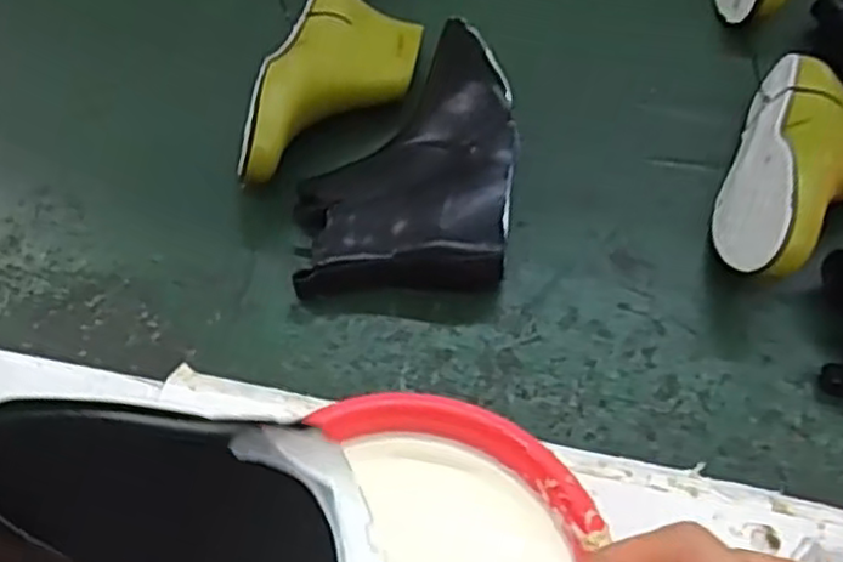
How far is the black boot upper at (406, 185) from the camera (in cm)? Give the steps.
Endpoints: (449, 18), (449, 291)
True span: about 20.8 cm
Apparent span = 291 - 18 = 273 px
Focal length: about 840 px
Distance = focal length * true span / apparent span = 840 * 20.8 / 273 = 64.0 cm
